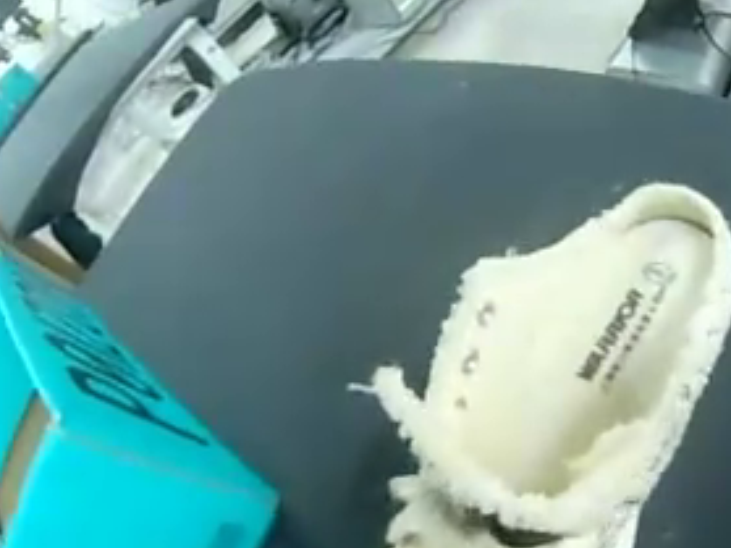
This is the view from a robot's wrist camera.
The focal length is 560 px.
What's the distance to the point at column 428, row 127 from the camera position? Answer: approximately 42.5cm
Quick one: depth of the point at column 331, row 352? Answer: approximately 34.9cm
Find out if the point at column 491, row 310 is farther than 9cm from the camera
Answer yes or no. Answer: yes
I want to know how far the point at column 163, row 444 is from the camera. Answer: approximately 26.7cm
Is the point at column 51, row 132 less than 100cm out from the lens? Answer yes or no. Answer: no
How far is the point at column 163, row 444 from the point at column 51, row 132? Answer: approximately 132.6cm
